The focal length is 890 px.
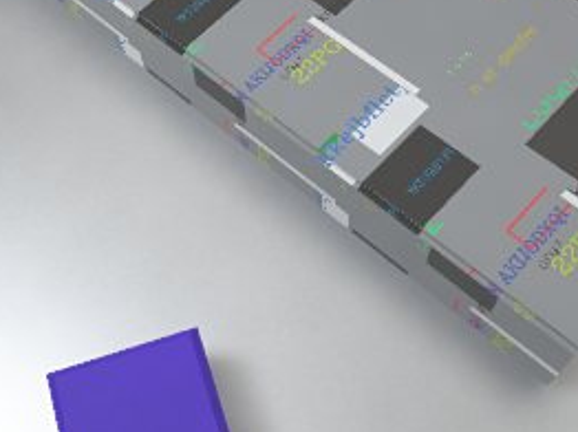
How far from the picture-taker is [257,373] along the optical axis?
0.15m

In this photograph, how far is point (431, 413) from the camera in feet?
0.47

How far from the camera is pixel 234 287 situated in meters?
0.15

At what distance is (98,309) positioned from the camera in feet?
0.50

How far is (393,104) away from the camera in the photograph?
151 mm

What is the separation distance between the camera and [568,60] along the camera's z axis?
0.15m
